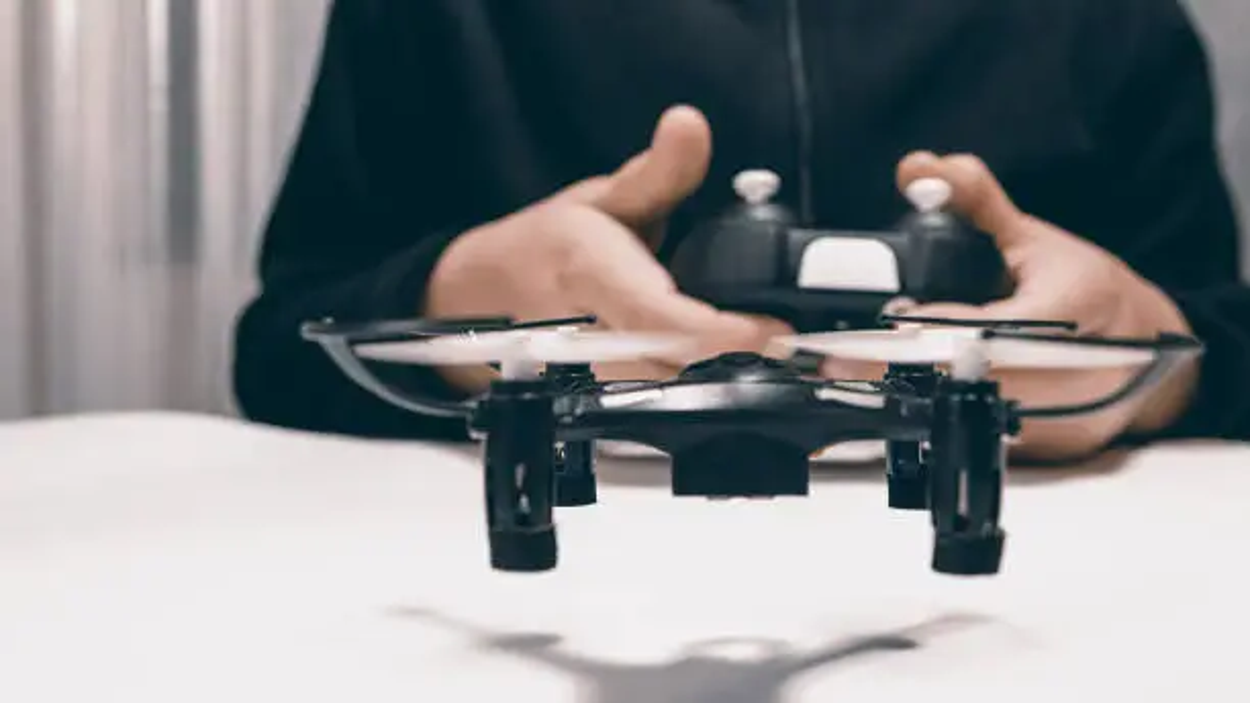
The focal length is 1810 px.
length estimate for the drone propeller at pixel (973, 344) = 80 mm
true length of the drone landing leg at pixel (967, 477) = 39 mm
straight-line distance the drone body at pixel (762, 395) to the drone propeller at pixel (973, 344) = 44 mm
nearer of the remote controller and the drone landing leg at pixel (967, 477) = The drone landing leg
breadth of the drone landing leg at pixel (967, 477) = 14 mm
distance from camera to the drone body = 374 mm
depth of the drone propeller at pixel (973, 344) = 369 mm
